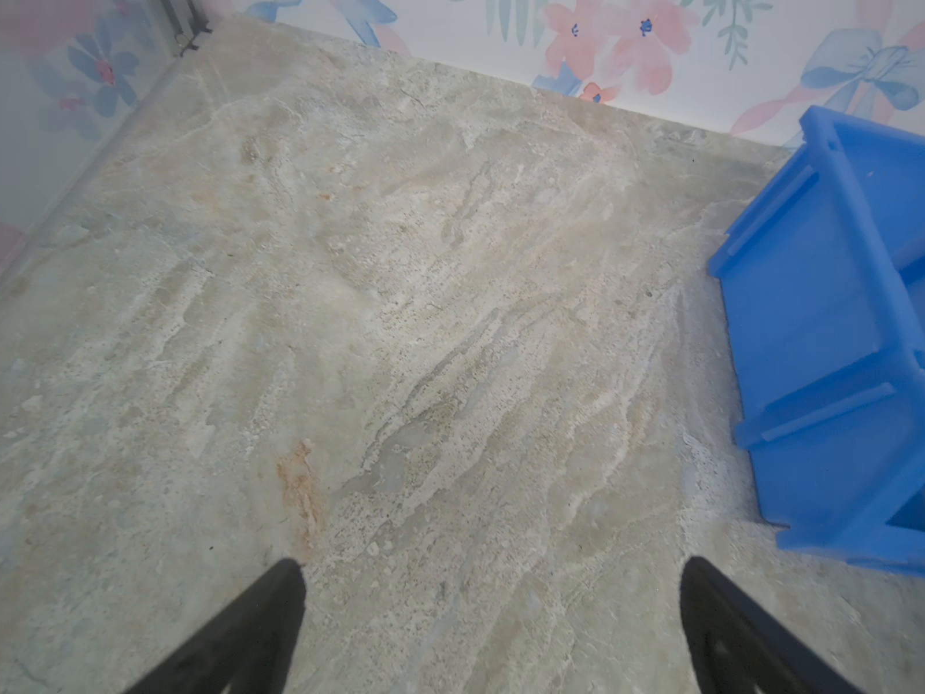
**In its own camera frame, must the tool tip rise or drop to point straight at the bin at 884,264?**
Up

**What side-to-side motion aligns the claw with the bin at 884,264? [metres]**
Right 0.187 m

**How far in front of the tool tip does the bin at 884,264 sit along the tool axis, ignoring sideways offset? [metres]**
Roughly 0.118 m

